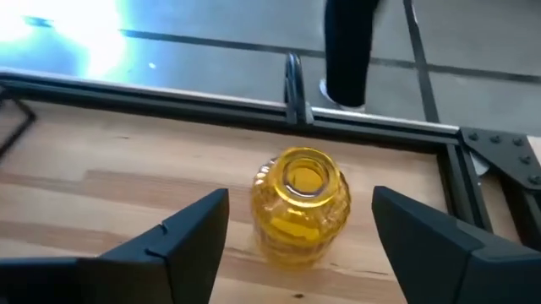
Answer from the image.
Q1. whats closer to the camera the spot at pixel (197, 64) or the black frame rail seen at (363, 134)
A1. Between the spot at pixel (197, 64) and the black frame rail seen at (363, 134), the lens is nearest to the black frame rail seen at (363, 134).

Q2. whats closer to the camera the spot at pixel (297, 122) or the spot at pixel (443, 20)
A2. Between the spot at pixel (297, 122) and the spot at pixel (443, 20), the lens is nearest to the spot at pixel (297, 122).

Q3. whats closer to the camera the spot at pixel (476, 203) or the spot at pixel (62, 40)
A3. Between the spot at pixel (476, 203) and the spot at pixel (62, 40), the lens is nearest to the spot at pixel (476, 203).

Q4. From the camera, how far is the spot at pixel (223, 67)?
A4. From where the picture was taken, the spot at pixel (223, 67) is about 1.71 metres away.

Q5. Depth reading at the spot at pixel (80, 57)?
A5. From the viewpoint of this photo, the spot at pixel (80, 57) is 1.75 metres away.

Q6. If you measured straight from the black frame rail seen at (363, 134) to the spot at pixel (476, 203) with a ruler, what would you get?
A6. Measured point to point, the black frame rail seen at (363, 134) and the spot at pixel (476, 203) are 0.11 metres apart.

